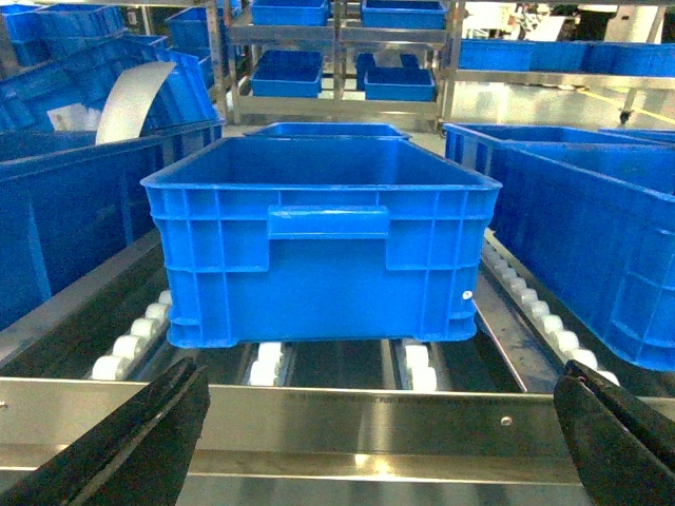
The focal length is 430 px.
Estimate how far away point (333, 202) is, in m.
0.362
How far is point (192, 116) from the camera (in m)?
0.943
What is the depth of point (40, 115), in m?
0.760
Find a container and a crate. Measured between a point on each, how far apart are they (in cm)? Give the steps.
Container: pixel (74, 205), depth: about 50.6 cm
Crate: pixel (310, 239), depth: about 37.4 cm
Difference in the image plane: about 29.6 cm
Depth difference = 50.6 - 37.4 = 13.2 cm
Total distance = sqrt(difference in the image plane^2 + depth difference^2) = sqrt(29.6^2 + 13.2^2) = 32.4 cm
